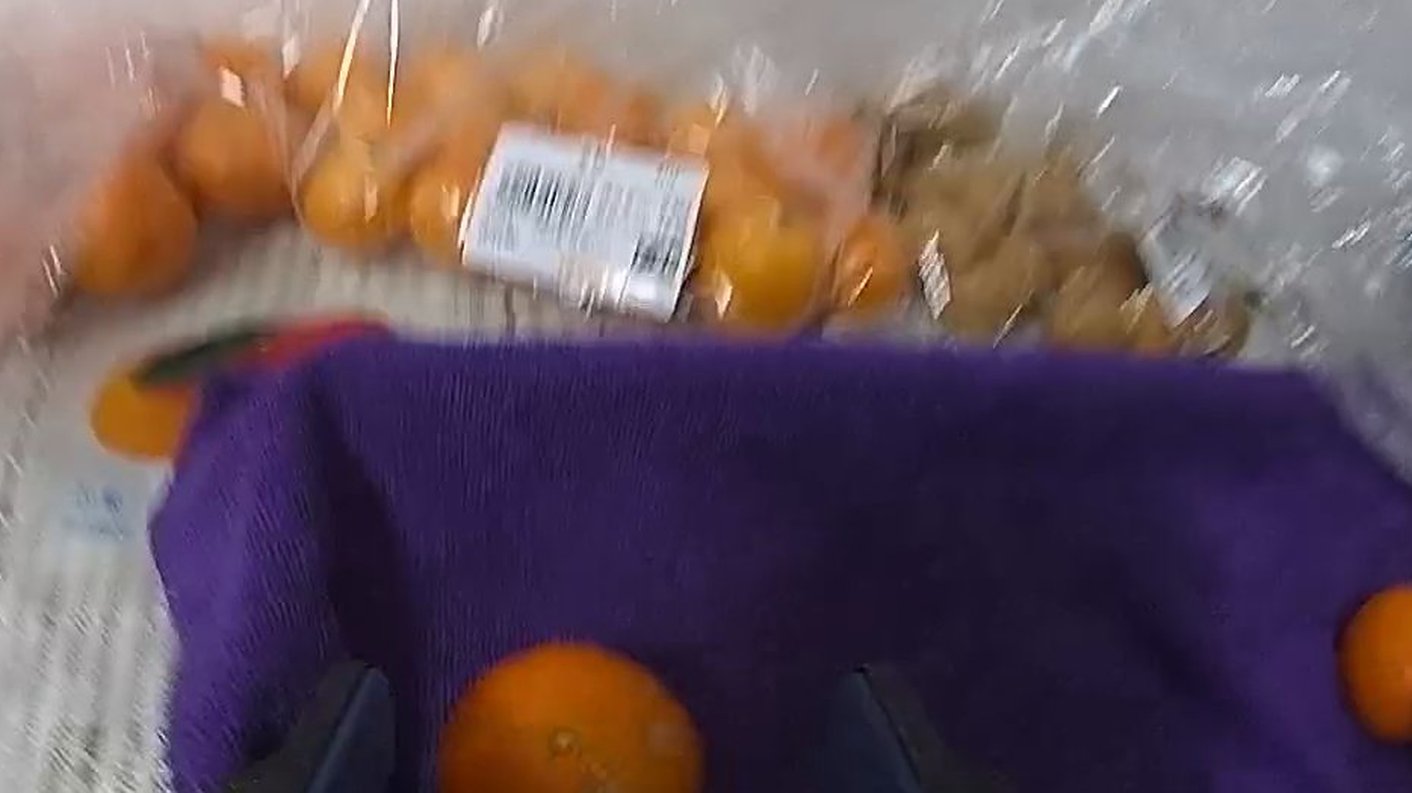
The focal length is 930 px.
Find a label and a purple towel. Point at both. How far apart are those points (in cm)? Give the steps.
Label: pixel (590, 215), depth ~ 22.9 cm
Purple towel: pixel (783, 499), depth ~ 19.8 cm
Gap across the image ~ 8.1 cm
Depth gap = 22.9 - 19.8 = 3.1 cm
Distance = sqrt(gap across the image**2 + depth gap**2) = sqrt(8.1**2 + 3.1**2) = 8.7 cm
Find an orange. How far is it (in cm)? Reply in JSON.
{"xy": [572, 766], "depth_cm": 13.3}
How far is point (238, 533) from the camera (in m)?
0.15
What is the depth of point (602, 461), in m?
0.19
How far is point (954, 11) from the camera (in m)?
0.24
